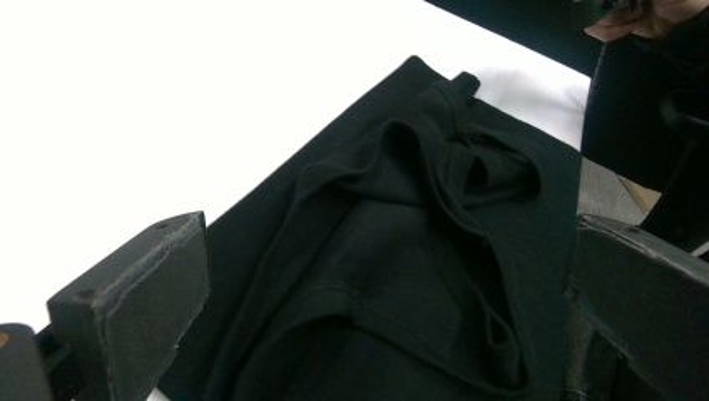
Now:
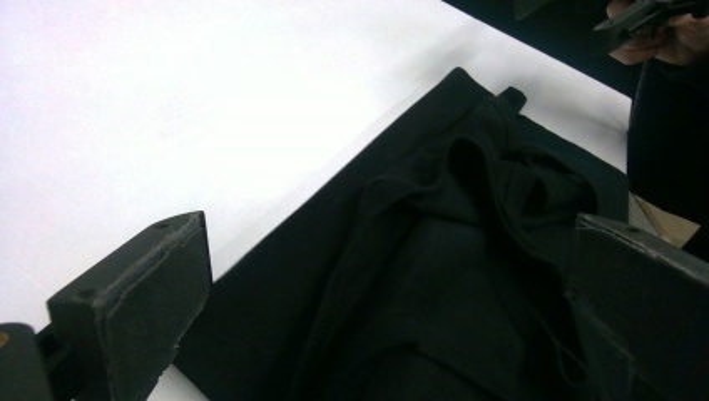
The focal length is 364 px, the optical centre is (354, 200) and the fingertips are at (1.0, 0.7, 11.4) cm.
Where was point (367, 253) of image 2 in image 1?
[303, 235]
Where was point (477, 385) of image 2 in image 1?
[411, 353]
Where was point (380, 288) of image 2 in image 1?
[313, 267]
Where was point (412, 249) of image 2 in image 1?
[346, 230]
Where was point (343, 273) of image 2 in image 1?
[278, 255]
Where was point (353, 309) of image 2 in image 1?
[287, 288]
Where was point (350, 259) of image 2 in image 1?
[285, 242]
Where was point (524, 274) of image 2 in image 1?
[464, 250]
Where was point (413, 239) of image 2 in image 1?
[348, 221]
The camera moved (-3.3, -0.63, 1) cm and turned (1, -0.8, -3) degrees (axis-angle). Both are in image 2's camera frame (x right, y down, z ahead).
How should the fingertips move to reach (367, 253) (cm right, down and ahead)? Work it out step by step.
Match in image 1: (303, 235)
Lens distortion: small
Corrected for the turn = (303, 235) rotated by (-1, 0.8, 3) degrees = (306, 239)
Parallax in x = 306 - 367 = -61 px
Pixels from centre = 306 - 354 = -48 px
Depth = (focal length × move right - pixels from centre × move ahead) / parallax = (364 × (-3.3) - (-48) × 1) / (-61) = (-1201.2 - (-48)) / (-61) = -1153.2 / (-61) = 18.9 cm
Right of the camera = (x - centre x) × depth / focal length = (367 - 354) × 18.9 / 364 = 0.7 cm
Down from the camera = (y - centre y) × depth / focal length = (253 - 200) × 18.9 / 364 = 2.8 cm
From the fingertips = (right, down, depth) - fingertips = (0.7, 2.8, 18.9) - (1.0, 0.7, 11.4) = (-0.3, 2.1, 7.5) cm
Would the fingertips close on that exact spot? no
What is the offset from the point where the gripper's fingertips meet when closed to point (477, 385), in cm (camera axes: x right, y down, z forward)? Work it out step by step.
Match in image 1: (411, 353)
Lens distortion: small
Corrected for the turn = (411, 353) rotated by (-1, 0.8, 3) degrees = (408, 364)
Parallax in x = 408 - 477 = -69 px
Pixels from centre = 408 - 354 = 54 px
Depth = (focal length × move right - pixels from centre × move ahead) / parallax = (364 × (-3.3) - 54 × 1) / (-69) = (-1201.2 - 54) / (-69) = -1255.2 / (-69) = 18.2 cm
Right of the camera = (x - centre x) × depth / focal length = (477 - 354) × 18.2 / 364 = 6.1 cm
Down from the camera = (y - centre y) × depth / focal length = (385 - 200) × 18.2 / 364 = 9.2 cm
From the fingertips = (right, down, depth) - fingertips = (6.1, 9.2, 18.2) - (1.0, 0.7, 11.4) = (5.1, 8.5, 6.8) cm
Would the fingertips close on that exact spot? no
